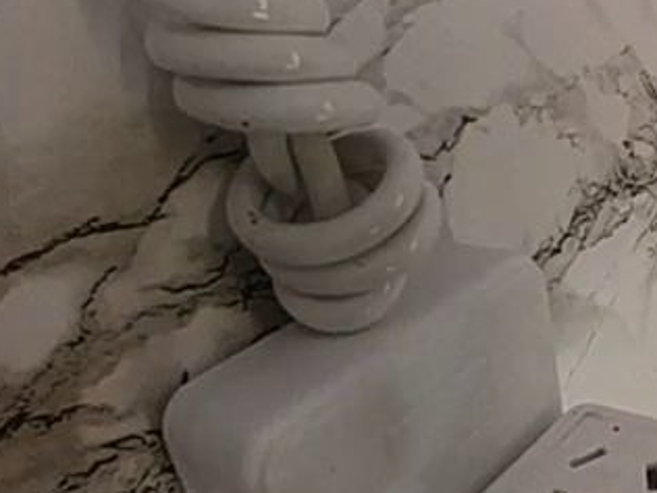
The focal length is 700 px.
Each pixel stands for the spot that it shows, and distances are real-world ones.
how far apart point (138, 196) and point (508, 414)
Straight-line distance, point (138, 196) to point (508, 414): 0.081 m.
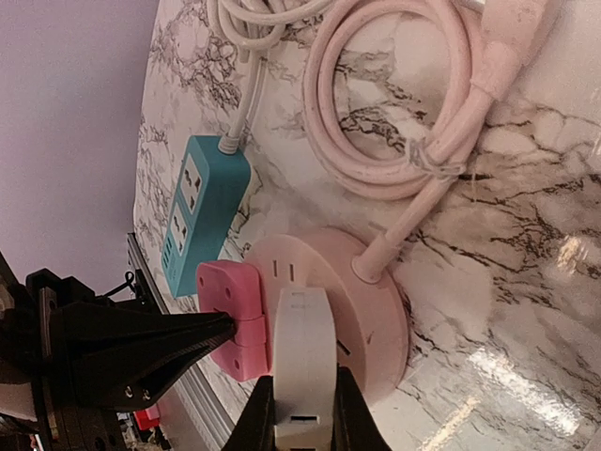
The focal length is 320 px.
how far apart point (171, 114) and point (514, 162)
Straight-line distance, point (171, 114) to point (514, 162): 0.360 m.
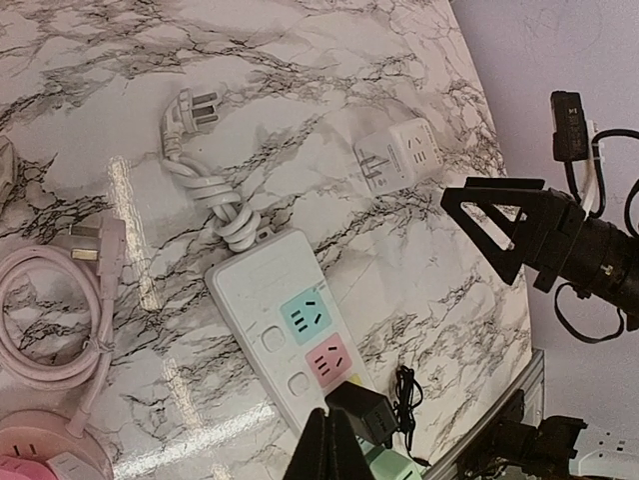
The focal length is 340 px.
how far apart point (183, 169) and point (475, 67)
Straight-line distance, point (183, 169) to point (475, 67): 0.558 m.
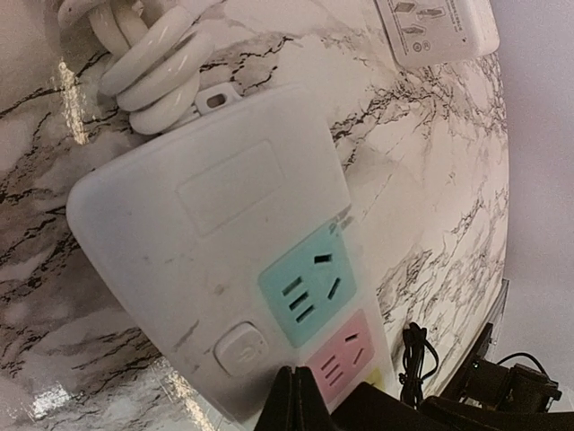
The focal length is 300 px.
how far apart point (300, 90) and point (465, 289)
Straight-line distance, point (300, 90) to point (465, 289): 0.306 m.
